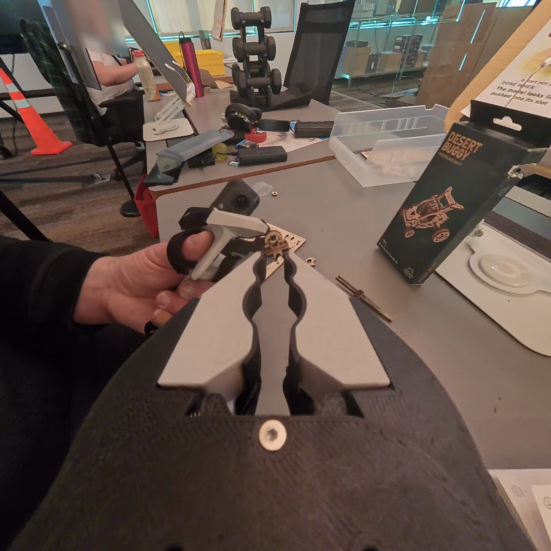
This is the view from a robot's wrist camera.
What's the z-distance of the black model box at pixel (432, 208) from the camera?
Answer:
0.294 m
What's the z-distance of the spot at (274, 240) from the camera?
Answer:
0.153 m
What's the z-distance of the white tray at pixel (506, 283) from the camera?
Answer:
0.321 m
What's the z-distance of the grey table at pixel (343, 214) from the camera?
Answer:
0.464 m
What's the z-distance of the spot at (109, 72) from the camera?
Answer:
1.401 m
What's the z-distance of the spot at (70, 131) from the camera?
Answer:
3.070 m
